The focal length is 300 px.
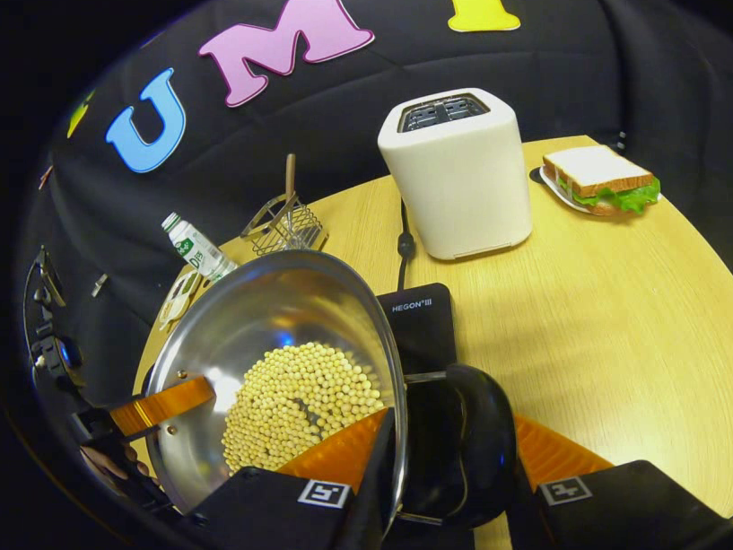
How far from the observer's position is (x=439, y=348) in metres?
0.197

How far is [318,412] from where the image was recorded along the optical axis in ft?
0.672

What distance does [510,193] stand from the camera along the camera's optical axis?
0.228 m

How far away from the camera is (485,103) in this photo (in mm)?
206

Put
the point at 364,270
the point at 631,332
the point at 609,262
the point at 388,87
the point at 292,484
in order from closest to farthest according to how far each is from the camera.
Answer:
the point at 292,484 < the point at 631,332 < the point at 609,262 < the point at 364,270 < the point at 388,87

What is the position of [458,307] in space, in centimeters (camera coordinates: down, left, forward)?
(3.6, -8.9, 26.9)

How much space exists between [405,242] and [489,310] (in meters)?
0.146

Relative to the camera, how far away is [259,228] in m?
0.425

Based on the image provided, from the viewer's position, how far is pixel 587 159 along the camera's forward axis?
0.245 metres

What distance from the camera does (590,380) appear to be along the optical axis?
0.155 m

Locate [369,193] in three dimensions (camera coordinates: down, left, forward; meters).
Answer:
(-0.181, 0.001, 0.547)

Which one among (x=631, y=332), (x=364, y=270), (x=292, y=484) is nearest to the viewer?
(x=292, y=484)

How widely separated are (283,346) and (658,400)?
0.343 m

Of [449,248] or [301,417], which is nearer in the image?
[301,417]

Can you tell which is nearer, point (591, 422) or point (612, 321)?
point (591, 422)

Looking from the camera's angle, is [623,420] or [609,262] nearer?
[623,420]

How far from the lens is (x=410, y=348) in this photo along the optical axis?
0.209m

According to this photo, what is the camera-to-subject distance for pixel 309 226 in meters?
0.471

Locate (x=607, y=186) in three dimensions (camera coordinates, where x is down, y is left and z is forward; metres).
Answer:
(-0.114, -0.242, 0.207)

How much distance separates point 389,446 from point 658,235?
1.138ft

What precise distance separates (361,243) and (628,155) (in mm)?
810

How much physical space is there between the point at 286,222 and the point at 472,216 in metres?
0.302

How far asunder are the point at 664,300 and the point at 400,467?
26.9 centimetres
